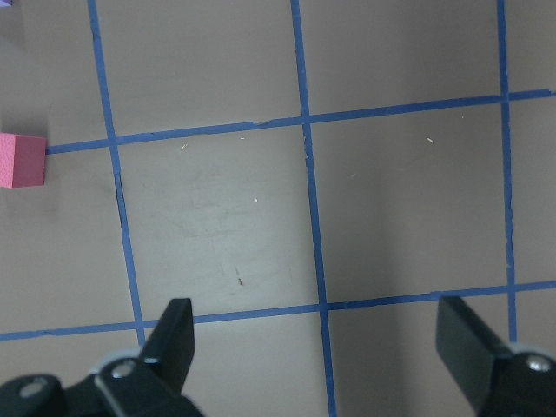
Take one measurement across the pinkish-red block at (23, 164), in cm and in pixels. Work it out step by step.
Real span ≈ 5.8 cm
Endpoints: (23, 135), (23, 186)
Span in pixels = 186 − 135 = 51 px
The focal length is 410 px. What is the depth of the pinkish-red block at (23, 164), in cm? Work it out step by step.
Distance from the camera = focal length × real span ÷ span in pixels = 410 × 5.8 ÷ 51 = 46.6 cm
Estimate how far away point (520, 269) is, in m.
0.518
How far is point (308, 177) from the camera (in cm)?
50.6
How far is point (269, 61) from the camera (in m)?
0.489
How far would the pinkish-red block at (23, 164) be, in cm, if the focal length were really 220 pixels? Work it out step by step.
Distance from the camera = focal length × real span ÷ span in pixels = 220 × 5.8 ÷ 51 = 25.0 cm
